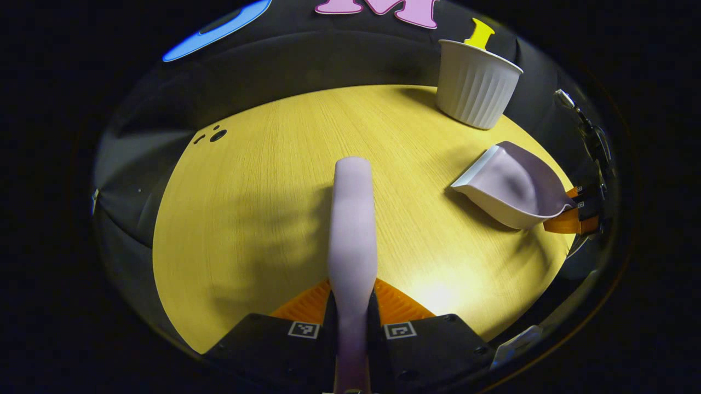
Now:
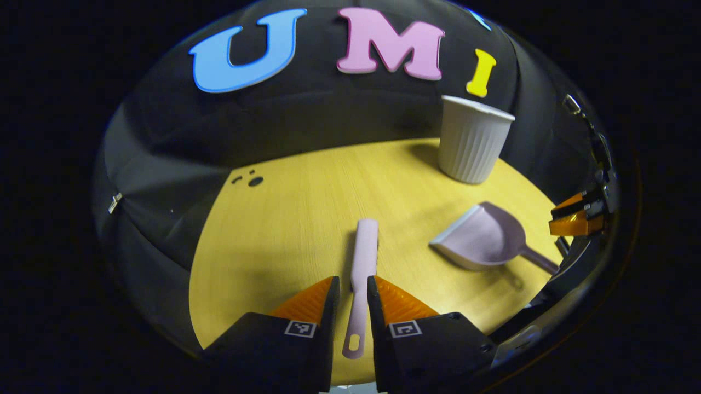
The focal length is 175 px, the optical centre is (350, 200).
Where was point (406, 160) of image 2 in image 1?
[400, 100]
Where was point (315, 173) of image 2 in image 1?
[289, 117]
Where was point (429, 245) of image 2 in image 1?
[444, 191]
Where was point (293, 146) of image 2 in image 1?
[263, 94]
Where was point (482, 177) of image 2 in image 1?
[490, 123]
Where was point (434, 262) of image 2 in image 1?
[452, 218]
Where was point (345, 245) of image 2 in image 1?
[327, 197]
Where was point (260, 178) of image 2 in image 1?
[223, 131]
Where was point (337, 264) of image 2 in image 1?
[315, 225]
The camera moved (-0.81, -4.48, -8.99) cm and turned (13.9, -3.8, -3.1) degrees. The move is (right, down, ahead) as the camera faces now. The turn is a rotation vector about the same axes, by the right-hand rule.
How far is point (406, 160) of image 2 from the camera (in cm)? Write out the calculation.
Match in image 1: (400, 100)
Lens distortion: too large to triangulate
Depth ≈ 52.0 cm
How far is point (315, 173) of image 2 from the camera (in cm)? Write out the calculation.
Match in image 1: (289, 117)
Lens distortion: too large to triangulate
Depth ≈ 48.8 cm
